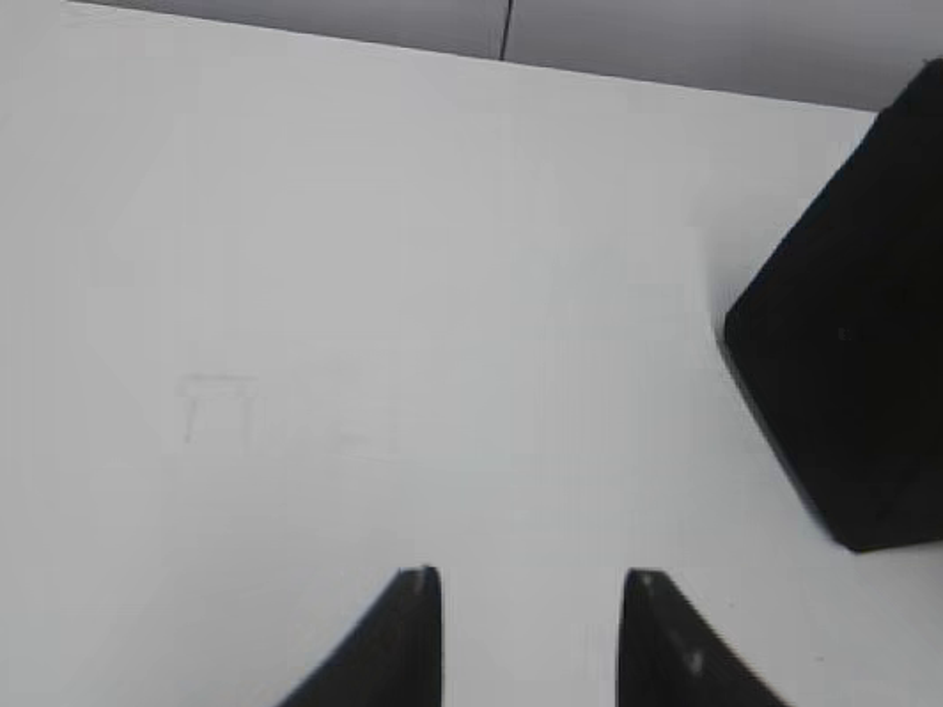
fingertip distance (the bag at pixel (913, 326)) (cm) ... 27.3
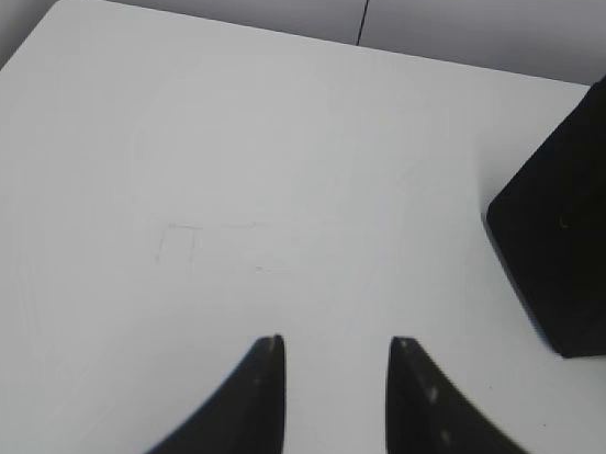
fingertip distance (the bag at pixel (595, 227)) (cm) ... 28.5
